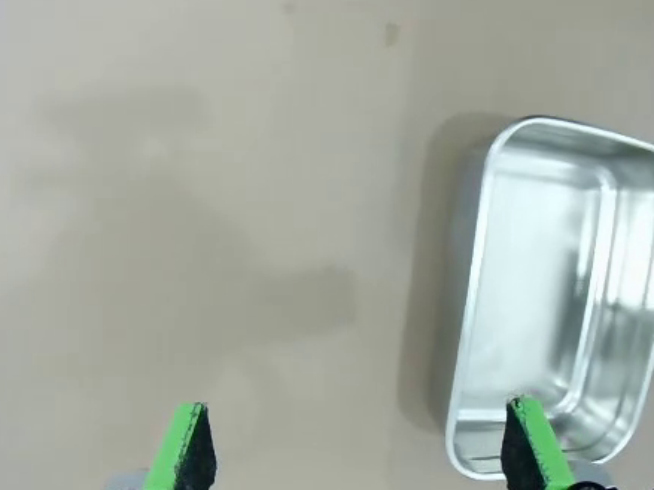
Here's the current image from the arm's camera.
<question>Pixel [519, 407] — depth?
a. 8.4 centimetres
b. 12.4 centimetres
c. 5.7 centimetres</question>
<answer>b</answer>
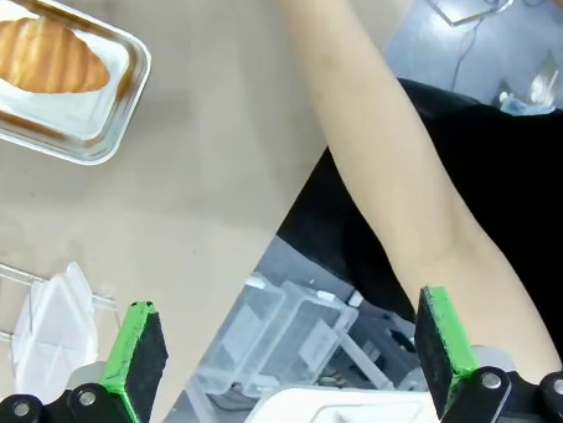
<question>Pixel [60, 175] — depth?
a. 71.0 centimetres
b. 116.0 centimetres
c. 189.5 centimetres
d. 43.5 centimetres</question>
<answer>d</answer>
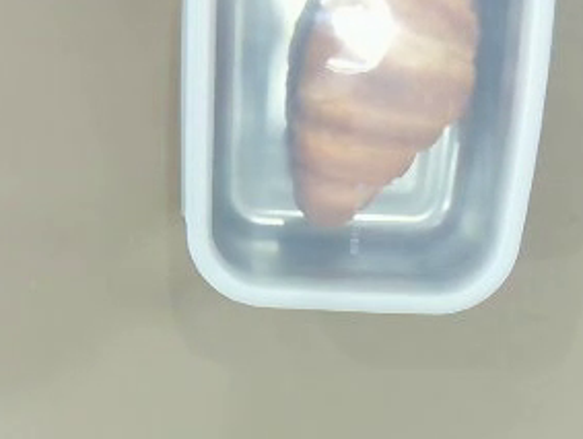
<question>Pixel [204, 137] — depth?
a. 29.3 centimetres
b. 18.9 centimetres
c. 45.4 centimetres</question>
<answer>a</answer>
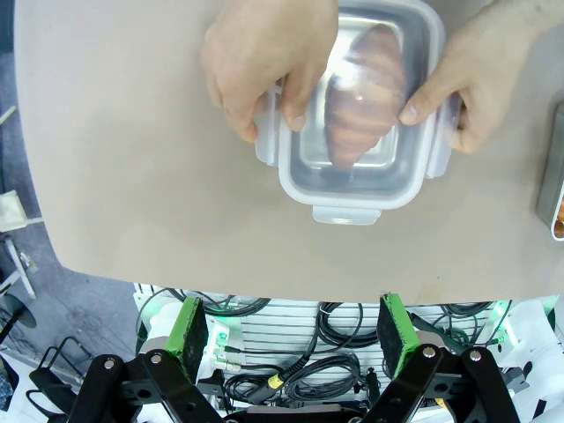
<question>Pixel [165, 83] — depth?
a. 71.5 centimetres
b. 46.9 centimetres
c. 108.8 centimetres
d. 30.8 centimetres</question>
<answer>d</answer>
